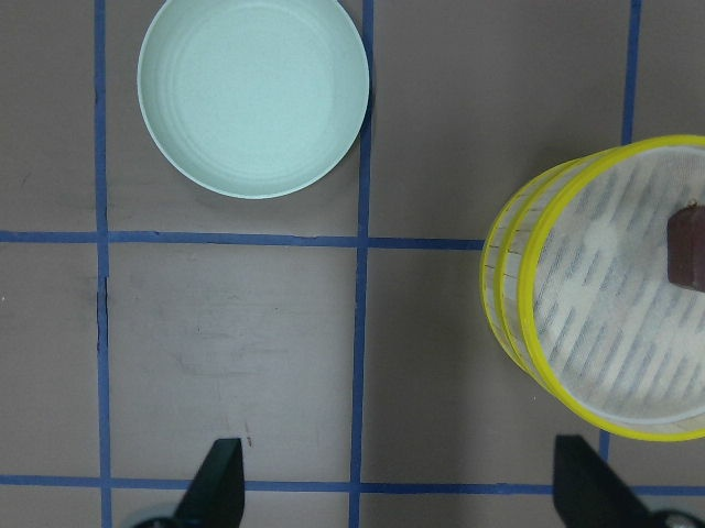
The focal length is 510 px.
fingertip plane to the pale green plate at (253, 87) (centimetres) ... 32.3
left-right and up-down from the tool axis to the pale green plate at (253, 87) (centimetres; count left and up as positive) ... 10.5, 18.7
